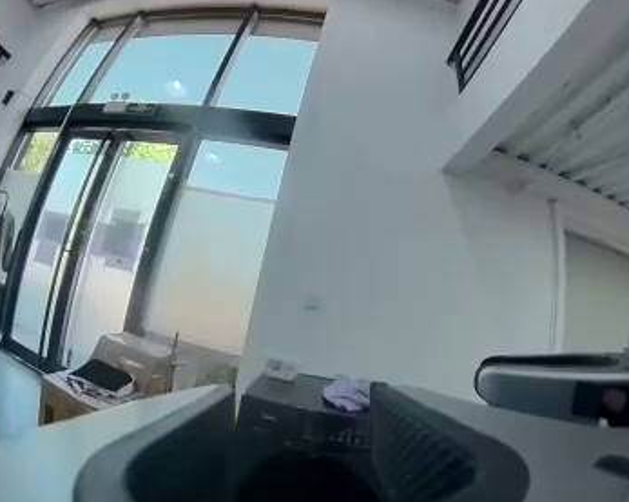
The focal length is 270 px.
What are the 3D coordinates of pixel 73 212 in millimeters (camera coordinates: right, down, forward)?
(-2243, -364, 2013)

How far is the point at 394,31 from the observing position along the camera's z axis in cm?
225.7

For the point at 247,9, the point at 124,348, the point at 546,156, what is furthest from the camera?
the point at 247,9

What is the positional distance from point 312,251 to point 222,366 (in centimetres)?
107.8

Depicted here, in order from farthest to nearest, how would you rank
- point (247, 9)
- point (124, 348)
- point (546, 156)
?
point (247, 9), point (546, 156), point (124, 348)

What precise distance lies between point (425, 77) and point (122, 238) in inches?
118.58

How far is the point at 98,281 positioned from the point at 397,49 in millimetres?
3412

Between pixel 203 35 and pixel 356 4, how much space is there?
1768 mm

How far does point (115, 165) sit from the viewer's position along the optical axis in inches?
85.77

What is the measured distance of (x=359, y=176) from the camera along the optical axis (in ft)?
6.143

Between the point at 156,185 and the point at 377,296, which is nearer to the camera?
the point at 377,296

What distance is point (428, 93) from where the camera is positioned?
6.847 feet

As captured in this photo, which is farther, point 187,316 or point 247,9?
point 247,9

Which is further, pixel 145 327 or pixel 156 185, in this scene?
pixel 156 185

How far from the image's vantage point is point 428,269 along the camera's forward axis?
1768 millimetres

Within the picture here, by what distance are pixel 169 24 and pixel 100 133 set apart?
178.7cm

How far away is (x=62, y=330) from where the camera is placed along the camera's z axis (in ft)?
5.826

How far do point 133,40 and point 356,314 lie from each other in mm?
4120

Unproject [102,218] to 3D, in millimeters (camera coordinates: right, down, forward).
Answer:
(-1902, -300, 2055)

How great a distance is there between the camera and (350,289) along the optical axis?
1.709m

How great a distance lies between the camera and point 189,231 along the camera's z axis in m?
2.055

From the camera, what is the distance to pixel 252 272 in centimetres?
198.5

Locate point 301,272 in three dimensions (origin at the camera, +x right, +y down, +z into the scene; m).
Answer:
(-0.080, 0.138, 1.712)
